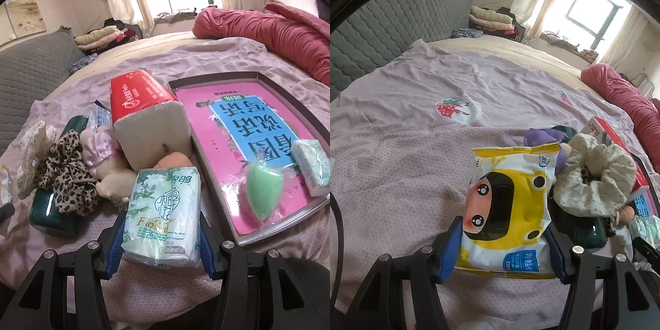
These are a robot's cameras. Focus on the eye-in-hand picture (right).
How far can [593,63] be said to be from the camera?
201.0 centimetres

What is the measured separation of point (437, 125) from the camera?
22.6 cm

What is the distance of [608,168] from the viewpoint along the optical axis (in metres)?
0.13

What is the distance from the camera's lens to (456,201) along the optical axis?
166 mm

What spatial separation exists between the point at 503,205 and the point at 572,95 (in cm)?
60.8

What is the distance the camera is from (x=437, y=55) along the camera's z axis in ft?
1.37

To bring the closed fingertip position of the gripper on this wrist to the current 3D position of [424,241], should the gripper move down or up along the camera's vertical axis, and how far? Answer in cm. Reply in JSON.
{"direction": "down", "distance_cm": 2.9}

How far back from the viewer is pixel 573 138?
171mm

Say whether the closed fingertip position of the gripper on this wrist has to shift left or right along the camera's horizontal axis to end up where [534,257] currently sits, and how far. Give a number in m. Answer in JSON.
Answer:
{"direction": "right", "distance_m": 0.017}

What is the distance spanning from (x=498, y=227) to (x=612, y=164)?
0.13 m

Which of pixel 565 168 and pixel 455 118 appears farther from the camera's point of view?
pixel 455 118

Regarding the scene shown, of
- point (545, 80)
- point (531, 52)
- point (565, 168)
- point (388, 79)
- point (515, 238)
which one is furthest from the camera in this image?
point (531, 52)

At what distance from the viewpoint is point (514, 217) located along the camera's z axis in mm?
99

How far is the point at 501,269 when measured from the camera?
8.1 cm

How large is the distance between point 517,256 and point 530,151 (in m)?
0.08

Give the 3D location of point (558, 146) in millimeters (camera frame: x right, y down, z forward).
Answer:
(48, -15, 112)

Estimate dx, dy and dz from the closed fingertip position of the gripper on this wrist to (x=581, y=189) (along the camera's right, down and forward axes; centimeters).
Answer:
(7.6, -2.3, 0.4)

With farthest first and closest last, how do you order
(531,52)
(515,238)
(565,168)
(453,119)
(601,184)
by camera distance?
(531,52) > (453,119) > (565,168) > (601,184) > (515,238)

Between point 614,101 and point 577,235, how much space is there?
1131mm

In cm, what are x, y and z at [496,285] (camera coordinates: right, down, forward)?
(0.0, 11.9, 12.1)

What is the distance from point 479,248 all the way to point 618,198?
0.13 meters

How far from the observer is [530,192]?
10.3 cm

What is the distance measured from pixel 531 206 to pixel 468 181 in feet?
0.34

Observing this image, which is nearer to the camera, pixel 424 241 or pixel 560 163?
pixel 424 241

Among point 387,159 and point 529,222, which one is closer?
point 529,222

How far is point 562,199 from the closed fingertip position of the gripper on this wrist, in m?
0.06

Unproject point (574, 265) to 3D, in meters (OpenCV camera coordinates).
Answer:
(0.040, 0.051, 0.060)
